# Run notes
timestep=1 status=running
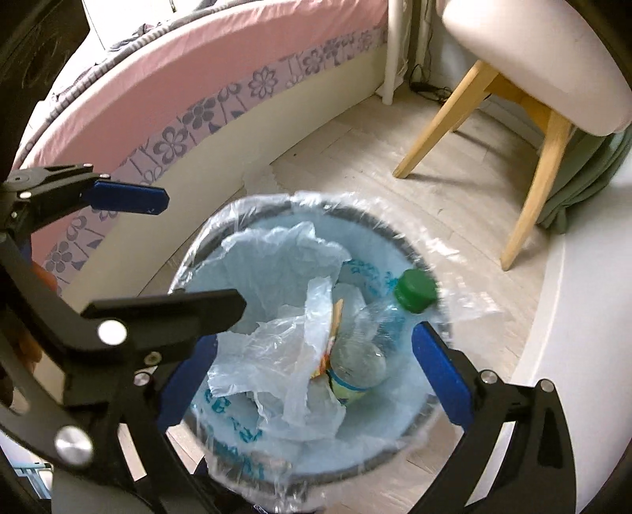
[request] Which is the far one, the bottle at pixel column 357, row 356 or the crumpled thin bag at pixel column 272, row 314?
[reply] That's the crumpled thin bag.
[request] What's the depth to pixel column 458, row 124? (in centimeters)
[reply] The depth is 67.0 cm.
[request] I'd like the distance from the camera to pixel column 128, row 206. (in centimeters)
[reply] Its depth is about 10.9 cm.
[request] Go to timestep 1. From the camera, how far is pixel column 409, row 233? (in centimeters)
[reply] 18.8 cm.
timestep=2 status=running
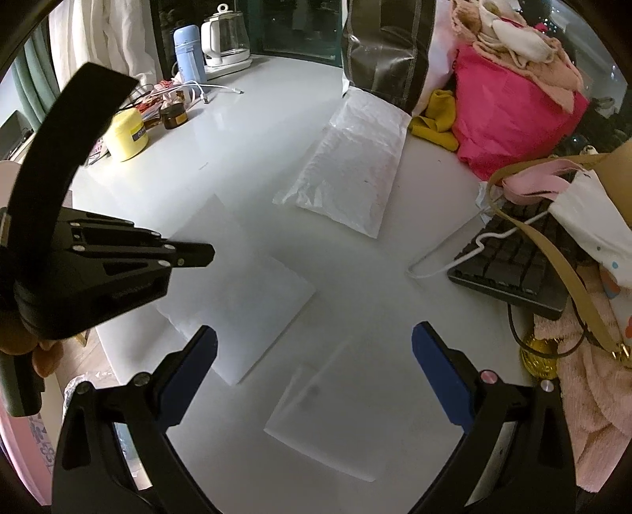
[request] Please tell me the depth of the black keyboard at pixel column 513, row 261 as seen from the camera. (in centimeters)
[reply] I'd say 15.5 cm.
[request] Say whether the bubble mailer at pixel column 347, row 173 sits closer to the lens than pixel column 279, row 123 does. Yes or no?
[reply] Yes.
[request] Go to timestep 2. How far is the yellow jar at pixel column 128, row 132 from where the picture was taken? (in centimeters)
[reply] That's 27.3 cm.
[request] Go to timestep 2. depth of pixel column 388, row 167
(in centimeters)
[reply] 28.0 cm or so.
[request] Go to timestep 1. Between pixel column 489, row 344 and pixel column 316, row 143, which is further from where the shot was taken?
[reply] Pixel column 316, row 143 is further.
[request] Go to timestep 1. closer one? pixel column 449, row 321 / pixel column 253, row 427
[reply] Should be pixel column 449, row 321.
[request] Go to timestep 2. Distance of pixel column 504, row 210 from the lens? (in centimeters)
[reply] Estimated at 23.3 cm.
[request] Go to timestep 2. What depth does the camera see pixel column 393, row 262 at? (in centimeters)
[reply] I'd say 22.0 cm.
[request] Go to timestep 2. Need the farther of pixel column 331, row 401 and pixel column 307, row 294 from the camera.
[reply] pixel column 307, row 294
